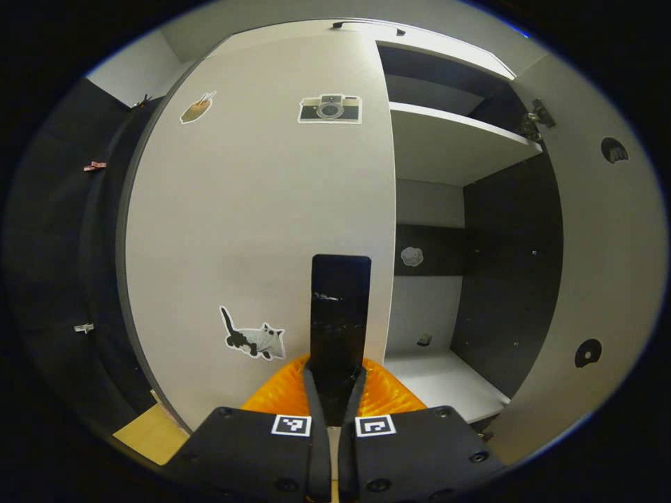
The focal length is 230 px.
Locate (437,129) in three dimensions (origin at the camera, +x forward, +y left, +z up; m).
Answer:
(0.222, -0.130, 0.175)

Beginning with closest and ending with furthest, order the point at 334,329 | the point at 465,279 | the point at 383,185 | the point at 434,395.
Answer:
the point at 334,329
the point at 383,185
the point at 434,395
the point at 465,279

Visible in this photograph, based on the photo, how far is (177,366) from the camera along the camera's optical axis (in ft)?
0.508

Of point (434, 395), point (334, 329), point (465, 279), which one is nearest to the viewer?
point (334, 329)

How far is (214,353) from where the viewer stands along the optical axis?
0.504 feet

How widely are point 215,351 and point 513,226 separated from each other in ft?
1.428

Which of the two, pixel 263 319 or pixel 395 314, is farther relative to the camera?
pixel 395 314

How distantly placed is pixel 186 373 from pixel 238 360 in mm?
77

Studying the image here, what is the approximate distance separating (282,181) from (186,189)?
0.086m

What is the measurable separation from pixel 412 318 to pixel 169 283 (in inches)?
17.57

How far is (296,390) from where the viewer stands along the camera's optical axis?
9.1cm

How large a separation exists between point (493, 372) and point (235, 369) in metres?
0.413

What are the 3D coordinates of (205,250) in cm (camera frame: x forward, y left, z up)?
(15.1, 9.9, 0.1)

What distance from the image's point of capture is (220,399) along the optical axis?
156 millimetres

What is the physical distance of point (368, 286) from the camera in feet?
0.359

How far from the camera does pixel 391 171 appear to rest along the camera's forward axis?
0.148 meters

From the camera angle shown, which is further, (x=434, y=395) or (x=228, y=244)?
(x=434, y=395)

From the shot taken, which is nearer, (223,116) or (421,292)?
(223,116)

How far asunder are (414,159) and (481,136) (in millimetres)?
133

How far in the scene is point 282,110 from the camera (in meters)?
0.149

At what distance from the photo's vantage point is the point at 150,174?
14.9cm

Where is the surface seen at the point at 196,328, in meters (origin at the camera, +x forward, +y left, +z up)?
(0.153, 0.118, -0.074)

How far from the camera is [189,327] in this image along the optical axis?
153 mm
